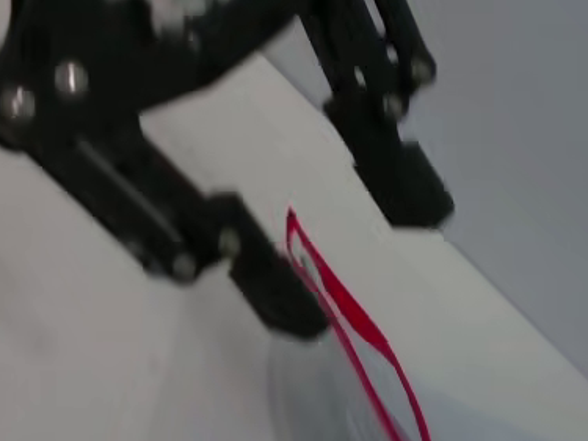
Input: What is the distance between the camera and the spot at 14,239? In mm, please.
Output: Roughly 438 mm.
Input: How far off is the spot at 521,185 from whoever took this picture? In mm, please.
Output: Depth: 543 mm.
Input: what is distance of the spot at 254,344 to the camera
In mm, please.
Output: 443 mm or so.
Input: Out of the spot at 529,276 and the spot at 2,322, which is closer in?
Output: Going with the spot at 2,322.
